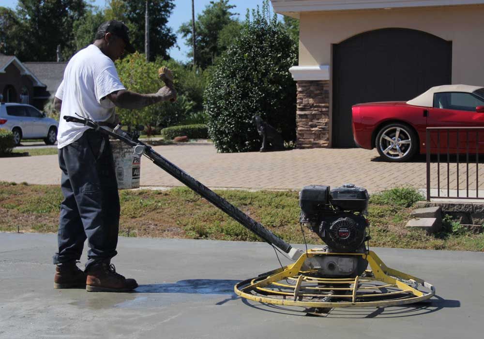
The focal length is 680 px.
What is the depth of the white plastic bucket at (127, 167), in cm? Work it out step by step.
Edge pixels: (118, 139), (126, 189)
Real size ≈ 40.4 cm
Size in the image = √((126 - 118)² + (189 - 139)²) = 51 px
Depth = focal length × real size / size in the image = 680 × 40.4 / 51 = 538.7 cm
